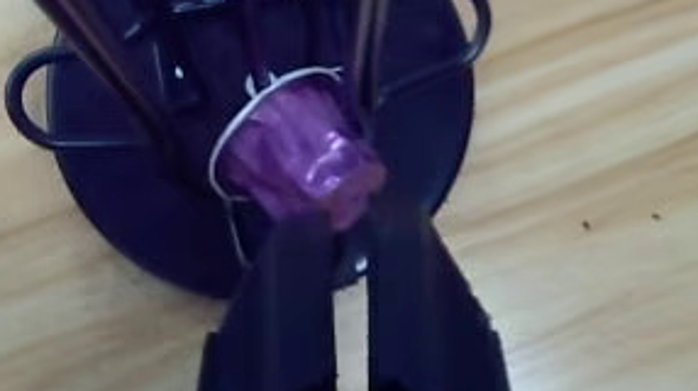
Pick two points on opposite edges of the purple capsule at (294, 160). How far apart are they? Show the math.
Real size ≈ 3.0 cm
Edge pixels: (231, 190), (357, 132)
Size in the image = √((357 − 231)² + (190 − 132)²) = 139 px
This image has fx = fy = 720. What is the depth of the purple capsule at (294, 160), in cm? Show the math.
Depth = focal length × real size / size in the image = 720 × 3.0 / 139 = 15.5 cm
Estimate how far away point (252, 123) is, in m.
0.151
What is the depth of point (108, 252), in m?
0.190
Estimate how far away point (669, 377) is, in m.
0.189
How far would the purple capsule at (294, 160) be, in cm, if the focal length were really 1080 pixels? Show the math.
Depth = focal length × real size / size in the image = 1080 × 3.0 / 139 = 23.3 cm
